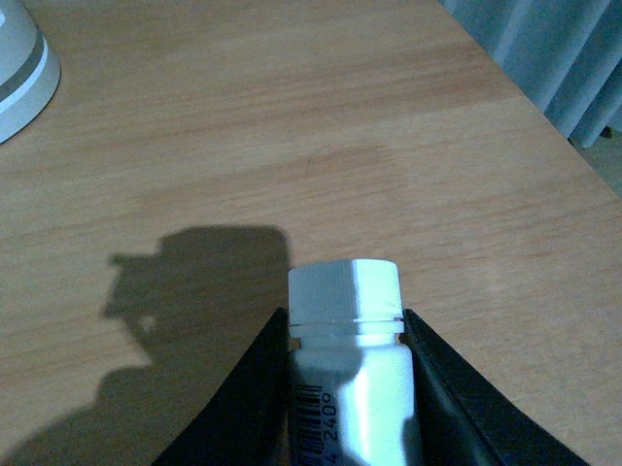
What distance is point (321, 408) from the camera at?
around 77 millimeters
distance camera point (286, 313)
around 97 millimeters
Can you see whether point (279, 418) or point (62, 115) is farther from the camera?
point (62, 115)
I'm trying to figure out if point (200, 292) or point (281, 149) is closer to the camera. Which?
point (200, 292)
